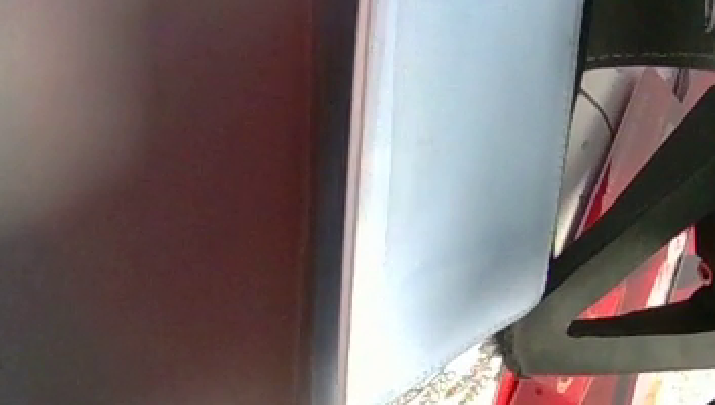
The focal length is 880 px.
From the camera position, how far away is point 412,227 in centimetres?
12.8

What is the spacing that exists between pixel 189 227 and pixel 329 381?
0.130 feet

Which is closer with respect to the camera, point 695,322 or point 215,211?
point 215,211

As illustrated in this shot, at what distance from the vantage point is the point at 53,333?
92mm

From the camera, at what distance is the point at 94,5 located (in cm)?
8.7

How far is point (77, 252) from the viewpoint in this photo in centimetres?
9.2

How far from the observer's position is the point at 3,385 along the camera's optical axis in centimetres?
8.9

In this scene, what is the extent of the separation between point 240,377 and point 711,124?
0.120 m

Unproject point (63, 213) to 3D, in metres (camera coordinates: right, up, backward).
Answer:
(-0.031, -0.001, -0.090)

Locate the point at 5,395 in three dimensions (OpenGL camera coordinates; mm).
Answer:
(-37, -20, -89)

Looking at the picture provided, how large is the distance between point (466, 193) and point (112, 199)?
0.061m

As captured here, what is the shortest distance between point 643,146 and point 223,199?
0.461 ft

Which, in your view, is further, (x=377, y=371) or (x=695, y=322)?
(x=695, y=322)

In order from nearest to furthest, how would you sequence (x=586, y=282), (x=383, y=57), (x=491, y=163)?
(x=383, y=57)
(x=491, y=163)
(x=586, y=282)

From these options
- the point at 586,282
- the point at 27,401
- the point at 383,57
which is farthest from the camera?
the point at 586,282

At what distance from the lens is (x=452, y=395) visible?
0.175m

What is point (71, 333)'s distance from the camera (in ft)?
0.309

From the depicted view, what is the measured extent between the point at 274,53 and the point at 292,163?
0.015m

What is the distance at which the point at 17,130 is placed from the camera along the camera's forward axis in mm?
84

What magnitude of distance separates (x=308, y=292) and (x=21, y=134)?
0.175 feet

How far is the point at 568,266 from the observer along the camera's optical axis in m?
0.179

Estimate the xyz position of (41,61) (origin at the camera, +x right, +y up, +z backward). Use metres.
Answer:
(-0.031, 0.013, -0.084)

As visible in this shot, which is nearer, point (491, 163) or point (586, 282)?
point (491, 163)
